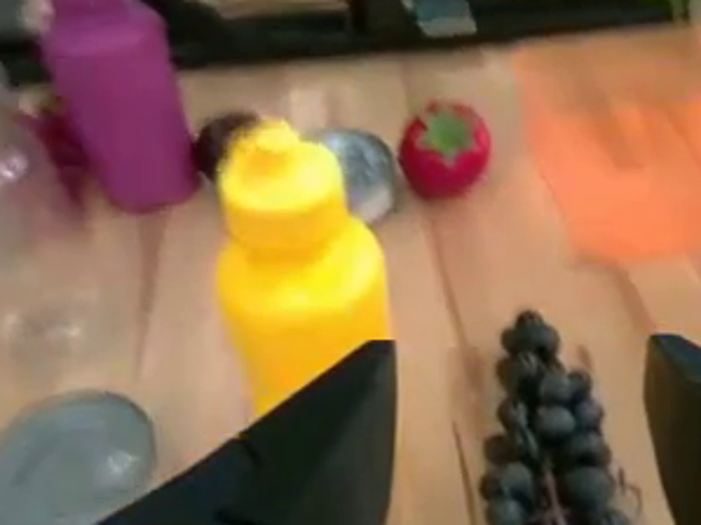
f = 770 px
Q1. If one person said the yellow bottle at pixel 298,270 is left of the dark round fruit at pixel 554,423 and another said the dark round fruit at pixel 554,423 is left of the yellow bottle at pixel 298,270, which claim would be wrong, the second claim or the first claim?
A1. The second claim.

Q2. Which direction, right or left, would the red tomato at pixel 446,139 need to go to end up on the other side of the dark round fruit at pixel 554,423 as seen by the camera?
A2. Right.

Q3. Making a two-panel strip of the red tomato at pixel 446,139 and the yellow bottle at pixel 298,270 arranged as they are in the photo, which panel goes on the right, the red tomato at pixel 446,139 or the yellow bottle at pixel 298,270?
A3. The red tomato.

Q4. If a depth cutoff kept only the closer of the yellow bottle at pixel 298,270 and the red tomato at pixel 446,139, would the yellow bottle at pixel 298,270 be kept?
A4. Yes.

